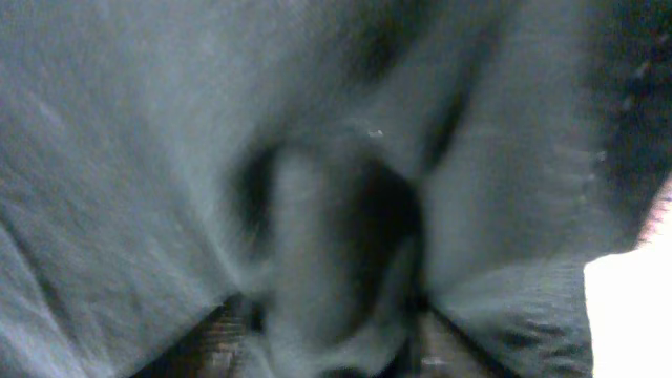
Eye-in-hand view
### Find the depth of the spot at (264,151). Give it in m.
0.099

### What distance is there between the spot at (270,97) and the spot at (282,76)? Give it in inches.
0.3

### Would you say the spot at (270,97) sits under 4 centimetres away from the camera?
nope

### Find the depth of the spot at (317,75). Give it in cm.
8.6

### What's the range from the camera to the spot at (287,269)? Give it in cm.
10.7

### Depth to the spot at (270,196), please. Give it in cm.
10.3

